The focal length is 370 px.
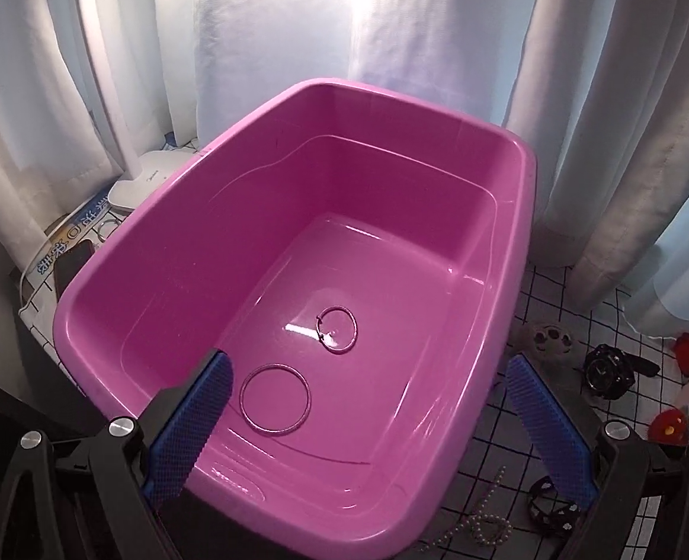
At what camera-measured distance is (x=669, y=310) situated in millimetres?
318

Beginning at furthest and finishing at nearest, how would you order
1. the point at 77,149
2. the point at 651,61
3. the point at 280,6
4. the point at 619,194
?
the point at 77,149 → the point at 280,6 → the point at 619,194 → the point at 651,61

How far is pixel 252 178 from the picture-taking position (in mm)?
331

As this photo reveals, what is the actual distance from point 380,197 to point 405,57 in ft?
0.557

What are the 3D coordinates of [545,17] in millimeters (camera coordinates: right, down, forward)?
(158, -207, 199)

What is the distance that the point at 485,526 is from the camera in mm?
269

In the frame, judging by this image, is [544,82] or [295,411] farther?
[295,411]

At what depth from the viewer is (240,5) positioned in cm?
29.8

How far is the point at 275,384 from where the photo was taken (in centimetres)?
35.4

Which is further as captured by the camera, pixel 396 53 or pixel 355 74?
pixel 355 74

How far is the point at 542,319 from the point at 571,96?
0.264 metres

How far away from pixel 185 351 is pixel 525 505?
366 mm

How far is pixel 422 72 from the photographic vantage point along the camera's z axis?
308 millimetres

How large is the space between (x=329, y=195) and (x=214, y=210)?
188mm

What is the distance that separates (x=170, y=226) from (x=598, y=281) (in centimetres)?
45.3

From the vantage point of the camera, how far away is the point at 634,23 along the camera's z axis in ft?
0.560

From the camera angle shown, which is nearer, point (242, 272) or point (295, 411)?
point (295, 411)

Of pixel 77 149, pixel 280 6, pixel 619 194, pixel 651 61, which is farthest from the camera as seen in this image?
pixel 77 149

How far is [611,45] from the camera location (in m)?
0.199

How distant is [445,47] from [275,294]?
12.41 inches

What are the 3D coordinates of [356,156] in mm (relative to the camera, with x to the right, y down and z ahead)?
(13, -141, 398)

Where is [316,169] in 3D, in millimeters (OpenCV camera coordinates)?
(-35, -131, 416)

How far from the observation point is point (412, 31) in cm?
27.5
